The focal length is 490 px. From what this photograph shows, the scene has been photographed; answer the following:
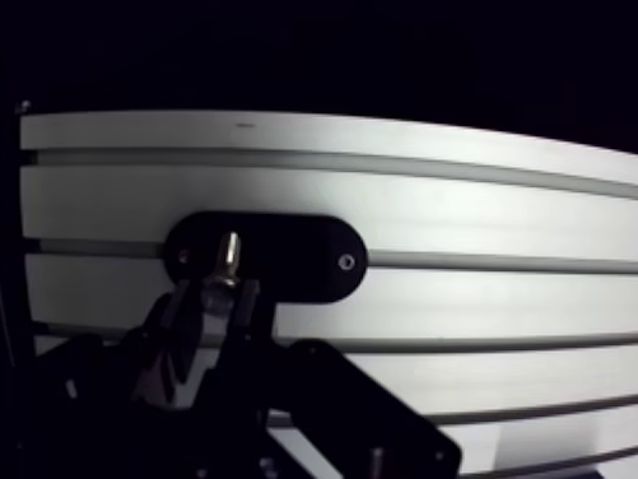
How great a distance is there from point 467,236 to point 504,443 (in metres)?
0.145

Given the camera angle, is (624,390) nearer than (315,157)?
No

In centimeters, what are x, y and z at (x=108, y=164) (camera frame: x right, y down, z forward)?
(-11.1, -4.0, 24.0)

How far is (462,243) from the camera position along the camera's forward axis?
0.262 m

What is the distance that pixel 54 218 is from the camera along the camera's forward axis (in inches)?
9.49

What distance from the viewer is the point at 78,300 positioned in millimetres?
250

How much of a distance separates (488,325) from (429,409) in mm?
62

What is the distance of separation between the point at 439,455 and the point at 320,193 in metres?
0.174

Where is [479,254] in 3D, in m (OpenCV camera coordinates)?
(0.090, 0.008, 0.263)

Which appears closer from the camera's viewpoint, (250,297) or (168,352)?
(168,352)

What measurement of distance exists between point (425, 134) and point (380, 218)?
0.051 m

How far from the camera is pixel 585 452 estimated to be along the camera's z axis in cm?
29.6

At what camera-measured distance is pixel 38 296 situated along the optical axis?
247 mm

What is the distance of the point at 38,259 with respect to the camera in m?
0.244

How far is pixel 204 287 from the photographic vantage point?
178mm

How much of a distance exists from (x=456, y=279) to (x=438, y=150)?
0.072m

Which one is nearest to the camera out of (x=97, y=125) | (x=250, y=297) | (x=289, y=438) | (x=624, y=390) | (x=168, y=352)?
(x=168, y=352)

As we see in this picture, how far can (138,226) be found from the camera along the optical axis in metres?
0.246

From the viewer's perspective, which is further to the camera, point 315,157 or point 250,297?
point 315,157

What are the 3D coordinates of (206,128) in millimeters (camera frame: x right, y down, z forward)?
(-57, -57, 241)

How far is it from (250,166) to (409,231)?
0.297 feet

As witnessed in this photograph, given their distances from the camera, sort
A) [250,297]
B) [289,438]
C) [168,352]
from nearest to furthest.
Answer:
[168,352]
[250,297]
[289,438]

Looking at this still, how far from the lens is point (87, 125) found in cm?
23.5
